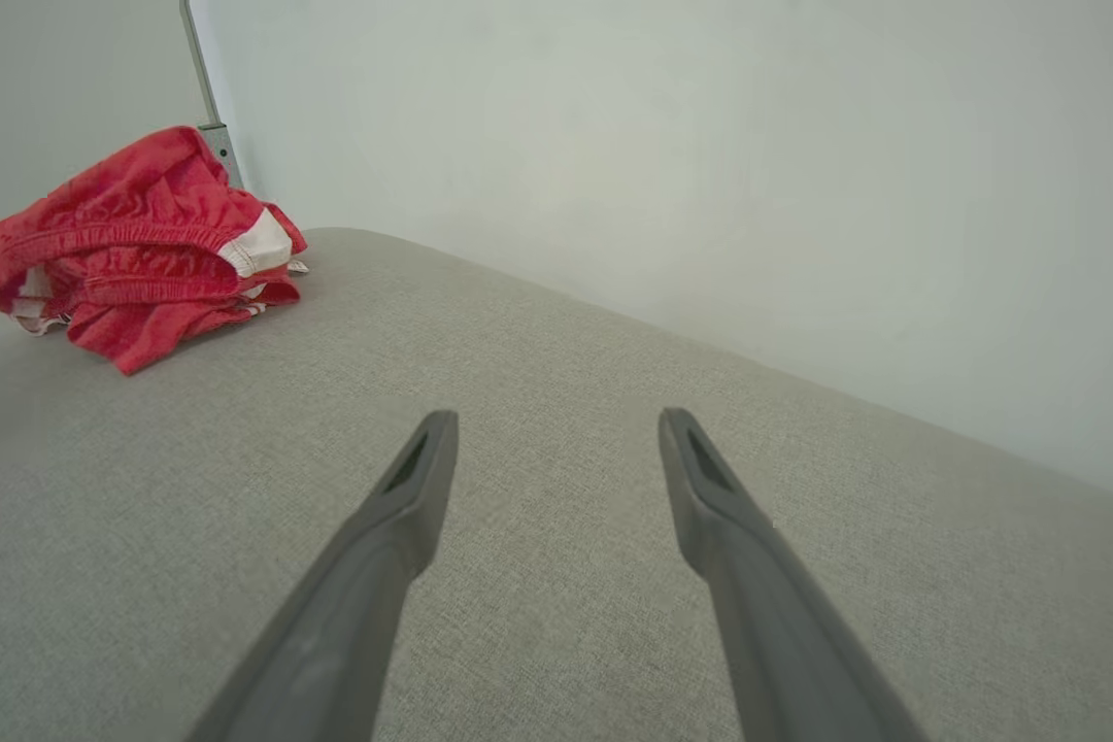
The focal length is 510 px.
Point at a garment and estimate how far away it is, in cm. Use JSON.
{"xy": [133, 248], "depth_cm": 31.4}
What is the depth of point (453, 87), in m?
0.594
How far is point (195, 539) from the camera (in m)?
0.222
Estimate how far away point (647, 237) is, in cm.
54.4
